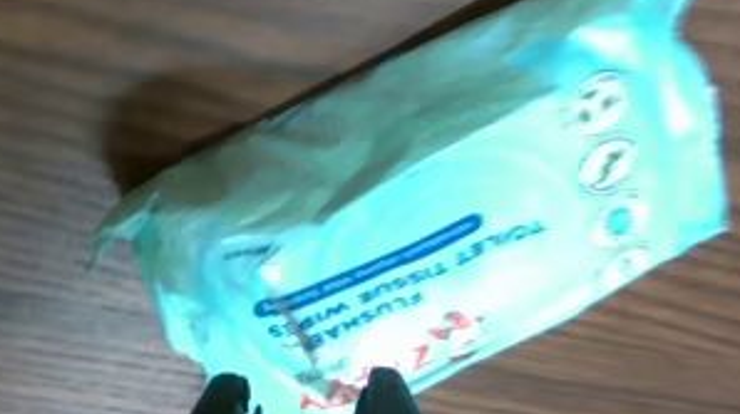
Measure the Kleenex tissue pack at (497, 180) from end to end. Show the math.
Actual size: about 12.0 cm
Endpoints: (169, 338), (707, 80)
Size in pixels = sqrt((707 - 169)^2 + (338 - 80)^2) = 597 px
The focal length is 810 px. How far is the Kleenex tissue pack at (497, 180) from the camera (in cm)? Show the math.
Depth = focal length * actual size / size in pixels = 810 * 12.0 / 597 = 16.3 cm
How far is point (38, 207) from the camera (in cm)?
17.5
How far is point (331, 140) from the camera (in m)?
0.16
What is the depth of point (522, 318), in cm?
16.8
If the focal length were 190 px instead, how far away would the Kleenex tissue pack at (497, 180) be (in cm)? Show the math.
Depth = focal length * actual size / size in pixels = 190 * 12.0 / 597 = 3.8 cm
